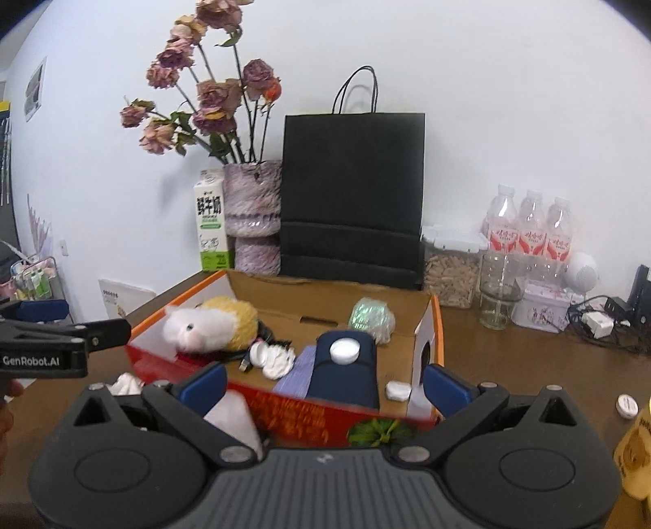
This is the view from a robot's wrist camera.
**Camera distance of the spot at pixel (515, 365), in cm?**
35.4 cm

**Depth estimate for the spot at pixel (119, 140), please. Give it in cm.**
74.3 cm

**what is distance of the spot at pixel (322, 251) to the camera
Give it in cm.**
54.6 cm

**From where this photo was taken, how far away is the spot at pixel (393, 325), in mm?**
387 mm

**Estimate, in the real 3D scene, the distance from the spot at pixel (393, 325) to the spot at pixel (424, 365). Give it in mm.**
86 mm

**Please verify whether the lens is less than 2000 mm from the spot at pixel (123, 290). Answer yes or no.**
yes

